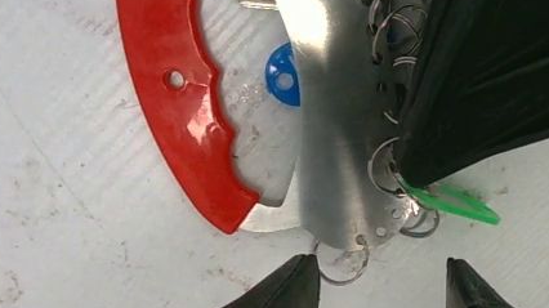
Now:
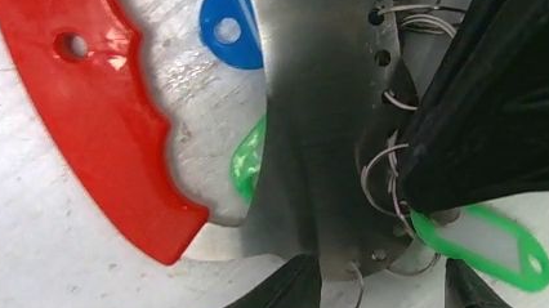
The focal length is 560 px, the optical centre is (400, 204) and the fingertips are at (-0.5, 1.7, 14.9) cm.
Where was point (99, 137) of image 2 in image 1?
[195, 142]
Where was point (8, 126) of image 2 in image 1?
[137, 145]
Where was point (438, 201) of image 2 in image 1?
[428, 174]
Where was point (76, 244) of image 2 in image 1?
[189, 221]
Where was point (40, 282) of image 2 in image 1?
[169, 251]
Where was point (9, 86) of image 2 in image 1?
[136, 117]
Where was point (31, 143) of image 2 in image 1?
[153, 154]
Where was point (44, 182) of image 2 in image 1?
[164, 180]
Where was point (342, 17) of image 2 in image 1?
[351, 59]
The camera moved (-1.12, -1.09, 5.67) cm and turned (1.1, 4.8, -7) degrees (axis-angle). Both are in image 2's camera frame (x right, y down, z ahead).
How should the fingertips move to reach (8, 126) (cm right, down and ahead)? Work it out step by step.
In image 1: (137, 145)
Lens distortion: small
Without the rotation = (137, 145) rotated by (-1.1, -4.8, 7) degrees = (87, 118)
Parallax in x = 87 - 8 = 79 px
Pixels from centre = 87 - 400 = -313 px
Depth = (focal length × move right - pixels from centre × move ahead) / parallax = (560 × (-1.12) - (-313) × 5.67) / 79 = (-627.2 - (-1774.71)) / 79 = 1147.51 / 79 = 14.5 cm
Right of the camera = (x - centre x) × depth / focal length = (8 - 400) × 14.5 / 560 = -10.2 cm
Down from the camera = (y - centre y) × depth / focal length = (126 - 204) × 14.5 / 560 = -2.0 cm
Offset = (right, down, depth) - fingertips = (-10.2, -2.0, 14.5) - (-0.5, 1.7, 14.9) = (-9.7, -3.7, -0.4) cm
Is that point where the fingertips would close? no
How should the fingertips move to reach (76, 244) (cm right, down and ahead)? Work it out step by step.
In image 1: (189, 221)
Lens distortion: small
Without the rotation = (189, 221) rotated by (-1.1, -4.8, 7) degrees = (132, 203)
Parallax in x = 132 - 76 = 56 px
Pixels from centre = 132 - 400 = -268 px
Depth = (focal length × move right - pixels from centre × move ahead) / parallax = (560 × (-1.12) - (-268) × 5.67) / 56 = (-627.2 - (-1519.56)) / 56 = 892.36 / 56 = 15.9 cm
Right of the camera = (x - centre x) × depth / focal length = (76 - 400) × 15.9 / 560 = -9.2 cm
Down from the camera = (y - centre y) × depth / focal length = (244 - 204) × 15.9 / 560 = 1.1 cm
Offset = (right, down, depth) - fingertips = (-9.2, 1.1, 15.9) - (-0.5, 1.7, 14.9) = (-8.7, -0.6, 1.0) cm
Is that point where the fingertips would close? no
